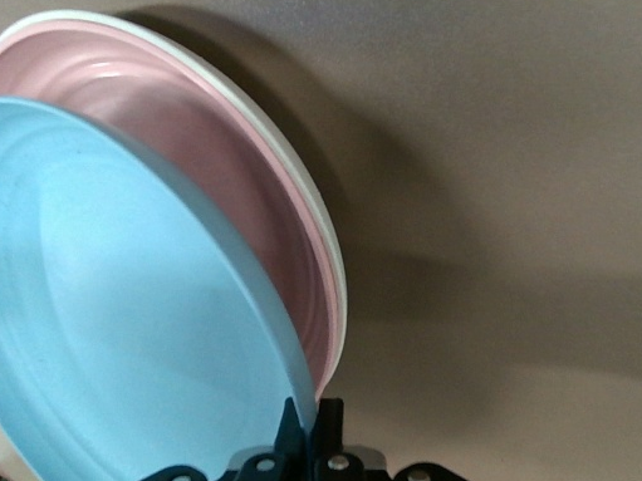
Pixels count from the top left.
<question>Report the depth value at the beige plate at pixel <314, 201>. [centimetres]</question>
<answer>15.4 cm</answer>
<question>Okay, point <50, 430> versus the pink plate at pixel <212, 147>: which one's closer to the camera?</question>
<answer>The pink plate at pixel <212, 147></answer>
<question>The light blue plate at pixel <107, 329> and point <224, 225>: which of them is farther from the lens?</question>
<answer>The light blue plate at pixel <107, 329></answer>
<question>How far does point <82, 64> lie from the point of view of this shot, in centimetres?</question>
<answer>18.6 cm</answer>
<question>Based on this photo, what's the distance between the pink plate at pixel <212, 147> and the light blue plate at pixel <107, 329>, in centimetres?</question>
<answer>8.6 cm</answer>
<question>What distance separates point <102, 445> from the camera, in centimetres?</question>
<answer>22.3 cm</answer>
